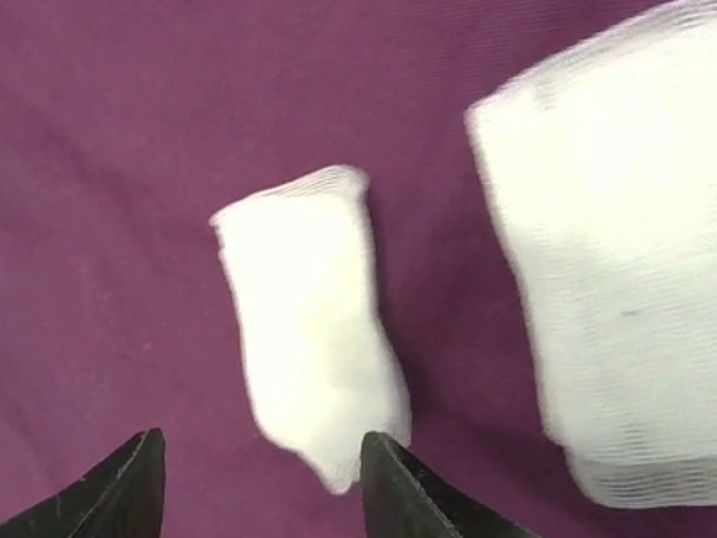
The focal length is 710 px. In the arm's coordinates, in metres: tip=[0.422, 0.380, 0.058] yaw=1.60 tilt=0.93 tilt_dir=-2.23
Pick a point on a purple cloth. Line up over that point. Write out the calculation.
Purple cloth: at (101, 84)
Going straight down, the gripper lands at: (346, 413)
Gap right in the picture ≈ -0.106 m
Gap up in the picture ≈ 0.076 m
Picture right, in the arm's axes = (cos(yaw), sin(yaw)) = (cos(1.60), sin(1.60)) = (-0.029, 1.000)
Picture up, in the arm's axes = (-sin(yaw), cos(yaw)) = (-1.000, -0.029)
Move = gap right · picture right + gap up · picture up = -0.106 · (-0.029, 1.000) + 0.076 · (-1.000, -0.029) = (-0.073, -0.108) m
New position = tip + move = (0.422, 0.380) + (-0.073, -0.108) = (0.349, 0.272) m
Length of the move = √((-0.073)² + (-0.108)²) = 0.130 m
Lined up before the move (within 0.02 m)? 0.130 ≥ 0.02, so no
